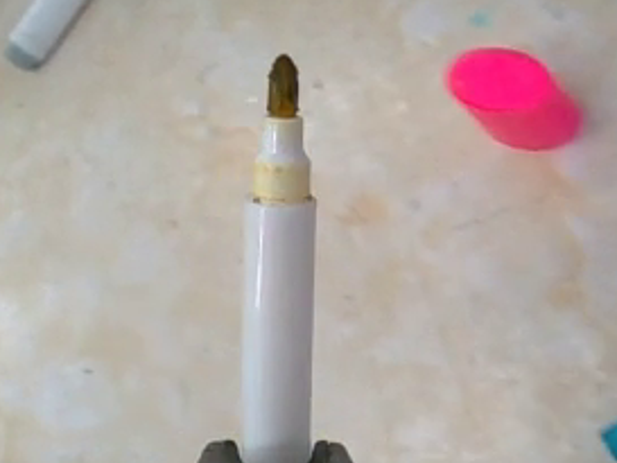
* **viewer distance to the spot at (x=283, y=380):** 121 millimeters.
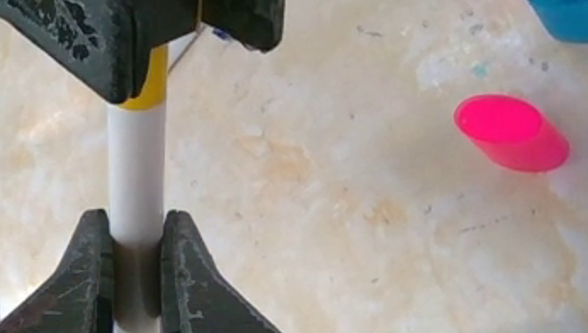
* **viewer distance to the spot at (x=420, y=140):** 273 millimeters.
